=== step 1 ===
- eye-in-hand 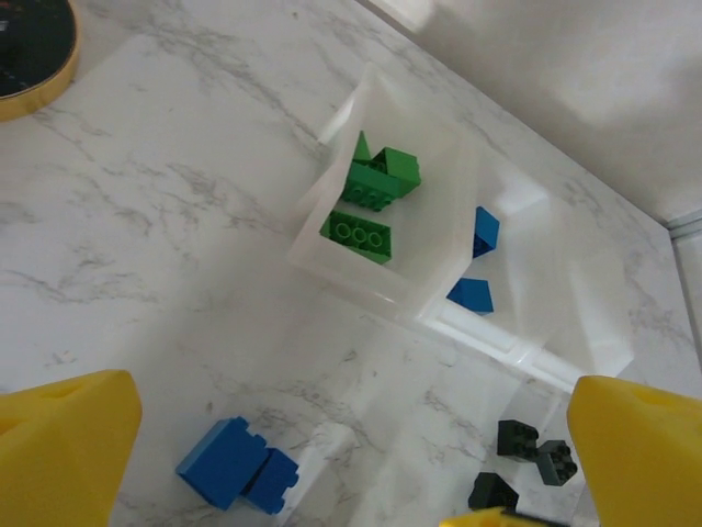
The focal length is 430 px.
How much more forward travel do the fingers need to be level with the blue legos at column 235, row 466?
Close to 87 millimeters.
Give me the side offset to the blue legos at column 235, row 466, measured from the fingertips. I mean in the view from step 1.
Something like 69 millimeters to the left.
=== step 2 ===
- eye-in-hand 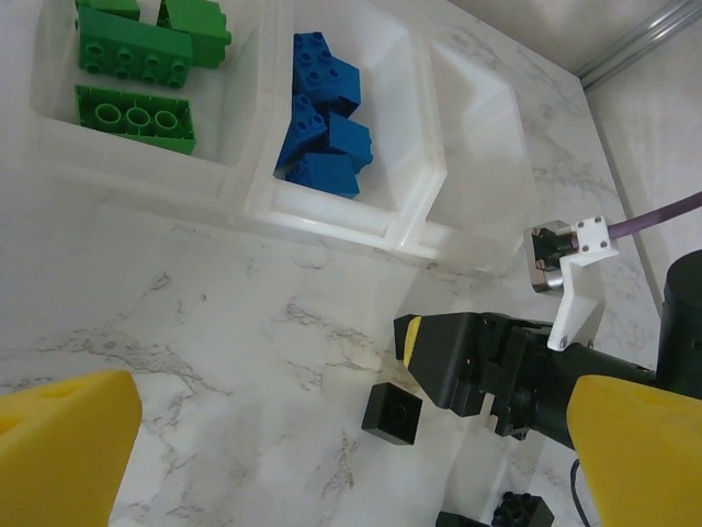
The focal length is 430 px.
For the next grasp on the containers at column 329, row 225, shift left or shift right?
I'd say left.
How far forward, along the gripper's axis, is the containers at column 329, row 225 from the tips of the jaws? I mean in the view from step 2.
Around 199 millimeters to go.
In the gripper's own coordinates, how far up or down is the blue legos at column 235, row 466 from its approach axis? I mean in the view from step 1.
Just 151 millimeters down.
